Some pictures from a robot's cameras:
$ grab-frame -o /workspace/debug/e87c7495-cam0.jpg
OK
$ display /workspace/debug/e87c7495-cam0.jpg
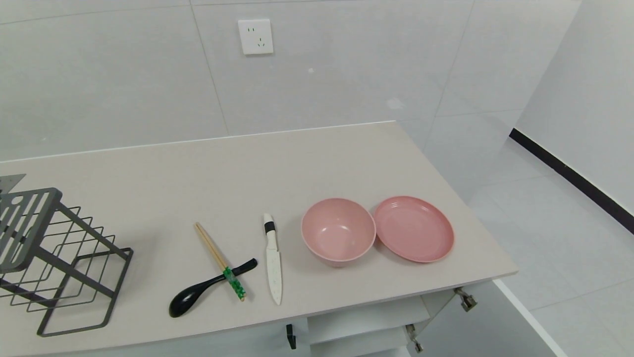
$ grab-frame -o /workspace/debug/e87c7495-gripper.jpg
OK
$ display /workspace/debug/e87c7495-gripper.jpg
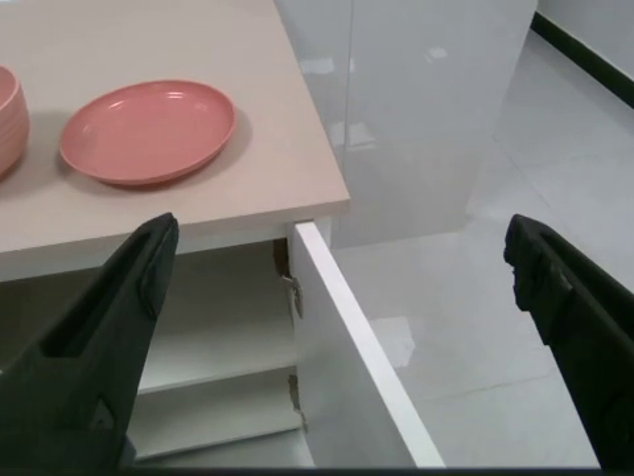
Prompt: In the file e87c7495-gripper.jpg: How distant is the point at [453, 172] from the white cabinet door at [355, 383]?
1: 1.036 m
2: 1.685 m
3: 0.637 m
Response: 1

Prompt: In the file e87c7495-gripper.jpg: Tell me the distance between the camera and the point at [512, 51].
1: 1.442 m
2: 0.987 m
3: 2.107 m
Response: 2

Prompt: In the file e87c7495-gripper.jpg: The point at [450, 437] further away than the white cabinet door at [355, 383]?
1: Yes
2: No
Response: 1

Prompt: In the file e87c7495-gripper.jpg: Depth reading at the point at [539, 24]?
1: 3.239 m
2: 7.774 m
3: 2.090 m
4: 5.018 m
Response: 3

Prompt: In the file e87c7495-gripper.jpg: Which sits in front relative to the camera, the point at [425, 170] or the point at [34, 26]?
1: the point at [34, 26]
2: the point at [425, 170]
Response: 1

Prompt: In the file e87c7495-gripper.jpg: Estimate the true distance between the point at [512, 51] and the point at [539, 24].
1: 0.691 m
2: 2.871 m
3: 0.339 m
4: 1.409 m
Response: 4

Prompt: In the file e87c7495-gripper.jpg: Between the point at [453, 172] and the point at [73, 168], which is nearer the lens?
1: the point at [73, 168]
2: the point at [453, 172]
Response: 1

